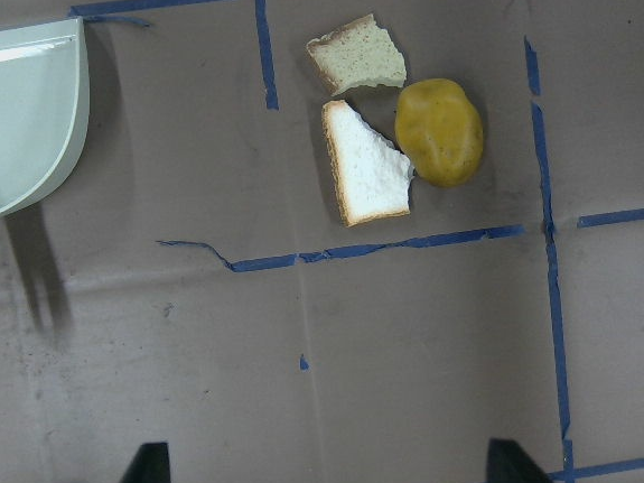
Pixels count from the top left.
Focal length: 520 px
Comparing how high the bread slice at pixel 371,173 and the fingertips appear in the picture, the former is higher.
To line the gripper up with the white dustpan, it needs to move 254 mm left.
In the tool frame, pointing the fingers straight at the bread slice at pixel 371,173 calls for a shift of 60 mm right and 105 mm up.
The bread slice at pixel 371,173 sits 454 mm from the camera.
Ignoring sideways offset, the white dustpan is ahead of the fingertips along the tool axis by 309 mm.
